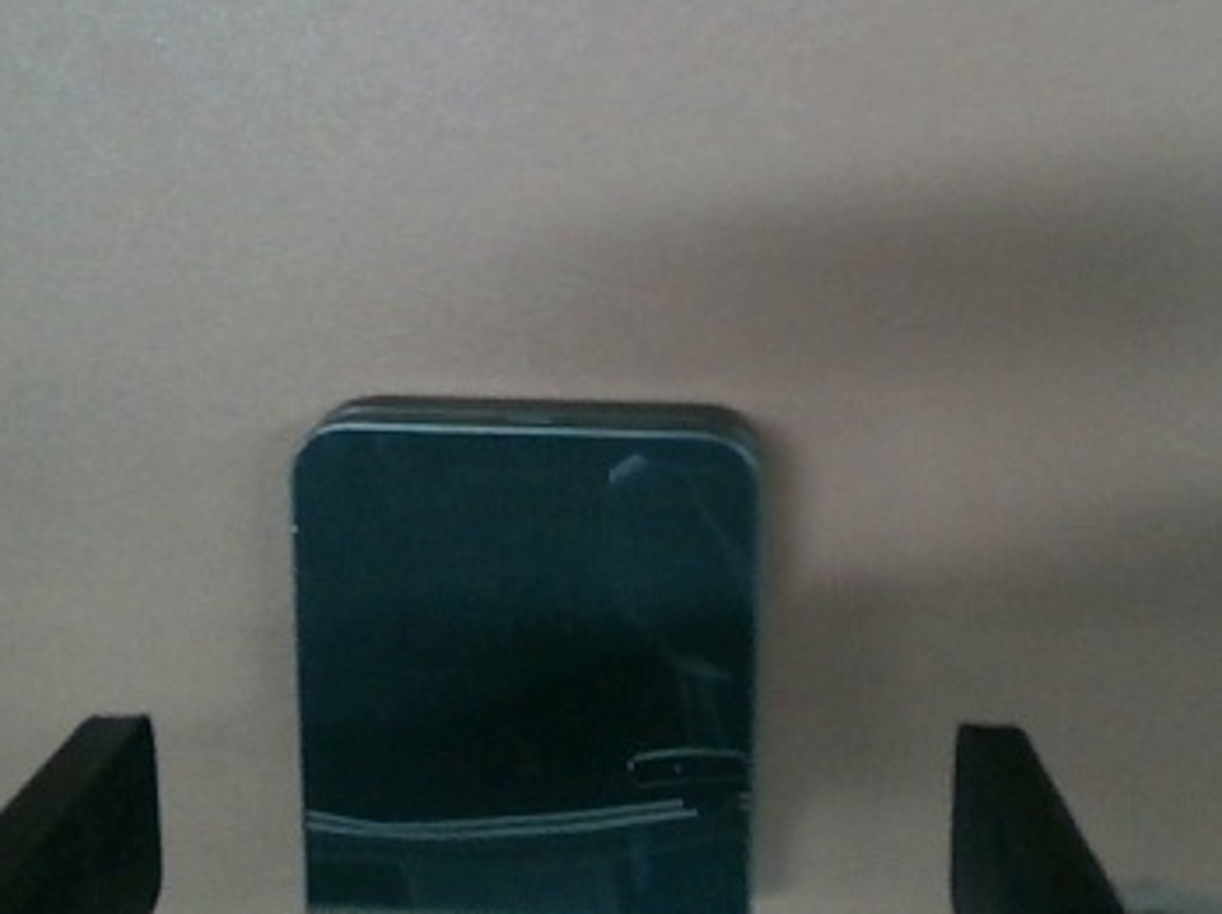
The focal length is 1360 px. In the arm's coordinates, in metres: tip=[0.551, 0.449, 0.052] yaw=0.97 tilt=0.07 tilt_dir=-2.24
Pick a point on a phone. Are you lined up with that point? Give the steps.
Phone: at (526, 576)
Going straight down, the gripper lands at: (601, 623)
Error right in the image ≈ -0.011 m
Error up in the image ≈ 0.008 m
Image right, in the arm's axes = (cos(yaw), sin(yaw)) = (cos(0.97), sin(0.97)) = (0.565, 0.825)
Image up, in the arm's axes = (-sin(yaw), cos(yaw)) = (-0.825, 0.565)
Move = error right × image right + error up × image up = -0.011 × (0.565, 0.825) + 0.008 × (-0.825, 0.565) = (-0.013, -0.005) m
Goal = tip + move = (0.551, 0.449) + (-0.013, -0.005) = (0.538, 0.444) m
Distance to move = √((-0.013)² + (-0.005)²) = 0.014 m
Lined up (within 0.02 m)? 0.014 < 0.02, so yes
